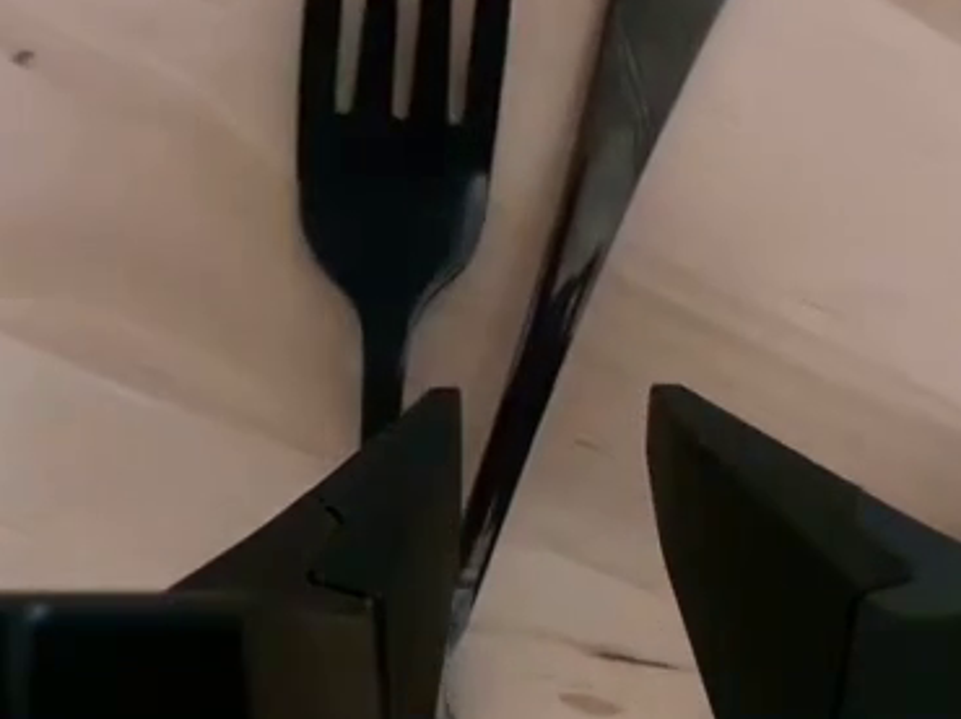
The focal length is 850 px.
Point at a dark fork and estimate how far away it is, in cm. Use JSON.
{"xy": [390, 172], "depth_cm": 10.8}
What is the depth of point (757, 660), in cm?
7.6
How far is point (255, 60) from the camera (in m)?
0.105
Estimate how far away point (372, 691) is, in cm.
5.7
